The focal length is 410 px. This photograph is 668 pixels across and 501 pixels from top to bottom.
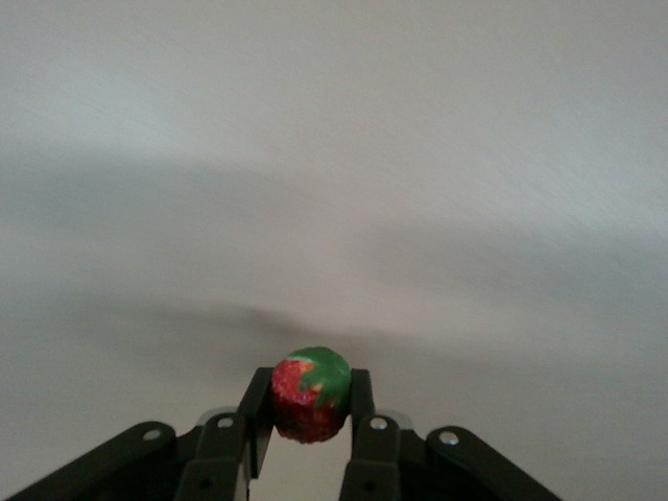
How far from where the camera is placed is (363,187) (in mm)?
186

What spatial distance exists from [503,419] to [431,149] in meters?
0.137

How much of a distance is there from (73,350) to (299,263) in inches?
4.95

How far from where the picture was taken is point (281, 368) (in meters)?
0.142

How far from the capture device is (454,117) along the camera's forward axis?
0.590 ft

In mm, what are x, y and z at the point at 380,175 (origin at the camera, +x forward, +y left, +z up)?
(185, -20, 36)

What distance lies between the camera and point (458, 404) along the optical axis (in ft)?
0.656

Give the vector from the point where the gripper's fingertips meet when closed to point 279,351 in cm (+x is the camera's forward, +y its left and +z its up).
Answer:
(3.6, 1.8, 1.5)

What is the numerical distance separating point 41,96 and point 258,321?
14.7 centimetres

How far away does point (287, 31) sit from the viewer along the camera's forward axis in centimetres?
17.8

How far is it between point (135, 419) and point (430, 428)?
6.00 inches

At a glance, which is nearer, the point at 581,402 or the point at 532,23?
the point at 532,23

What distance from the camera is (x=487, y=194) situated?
0.184 m

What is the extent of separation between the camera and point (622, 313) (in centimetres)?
19.0

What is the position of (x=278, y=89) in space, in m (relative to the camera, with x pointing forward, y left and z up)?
(0.181, 0.027, 0.075)

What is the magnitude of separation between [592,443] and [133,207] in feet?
0.833

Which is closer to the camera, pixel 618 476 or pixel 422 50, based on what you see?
pixel 422 50

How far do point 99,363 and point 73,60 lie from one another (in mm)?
147

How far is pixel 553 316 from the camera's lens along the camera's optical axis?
7.54 inches

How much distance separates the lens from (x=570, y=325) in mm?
192

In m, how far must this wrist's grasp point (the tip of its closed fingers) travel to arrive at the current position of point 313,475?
0.069

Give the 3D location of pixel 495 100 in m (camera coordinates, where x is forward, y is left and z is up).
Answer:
(0.178, -0.070, 0.068)

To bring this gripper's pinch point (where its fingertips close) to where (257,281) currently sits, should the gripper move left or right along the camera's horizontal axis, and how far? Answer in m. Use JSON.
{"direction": "left", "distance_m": 0.028}

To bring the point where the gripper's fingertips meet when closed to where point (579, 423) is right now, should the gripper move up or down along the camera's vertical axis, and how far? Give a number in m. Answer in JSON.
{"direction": "down", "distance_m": 0.021}

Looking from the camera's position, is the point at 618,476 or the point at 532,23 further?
the point at 618,476
